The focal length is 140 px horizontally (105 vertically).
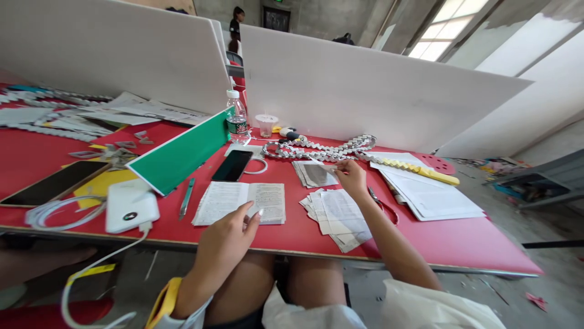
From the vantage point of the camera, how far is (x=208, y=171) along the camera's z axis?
1.379 ft

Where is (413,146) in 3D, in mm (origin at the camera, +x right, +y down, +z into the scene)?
(588, -127, 708)

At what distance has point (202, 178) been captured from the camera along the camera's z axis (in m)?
0.398

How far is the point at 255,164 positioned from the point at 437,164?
1446 millimetres

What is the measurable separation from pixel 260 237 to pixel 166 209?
8.95 inches

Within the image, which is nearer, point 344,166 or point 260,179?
point 344,166

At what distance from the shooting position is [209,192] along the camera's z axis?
35.2 cm

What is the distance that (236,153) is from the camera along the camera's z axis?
63.4 cm

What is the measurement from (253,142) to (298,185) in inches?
11.94

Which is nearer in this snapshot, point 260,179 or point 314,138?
point 260,179

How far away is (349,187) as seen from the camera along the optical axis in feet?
1.045

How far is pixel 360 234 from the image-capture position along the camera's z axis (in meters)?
0.336

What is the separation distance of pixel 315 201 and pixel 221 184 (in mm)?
259

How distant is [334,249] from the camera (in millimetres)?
304

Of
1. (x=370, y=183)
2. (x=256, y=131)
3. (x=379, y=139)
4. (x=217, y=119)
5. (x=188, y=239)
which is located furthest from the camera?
(x=379, y=139)

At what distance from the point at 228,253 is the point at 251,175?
0.868 ft

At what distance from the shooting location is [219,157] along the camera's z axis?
475mm

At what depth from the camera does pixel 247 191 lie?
38.2cm

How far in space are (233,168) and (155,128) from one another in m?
0.319

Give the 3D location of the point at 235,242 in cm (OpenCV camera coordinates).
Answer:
(-8.4, 14.1, 20.0)

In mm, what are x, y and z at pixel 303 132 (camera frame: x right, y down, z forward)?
(41, -205, 661)

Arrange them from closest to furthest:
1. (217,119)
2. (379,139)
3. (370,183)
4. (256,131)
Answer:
(217,119)
(370,183)
(256,131)
(379,139)

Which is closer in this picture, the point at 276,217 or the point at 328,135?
the point at 276,217
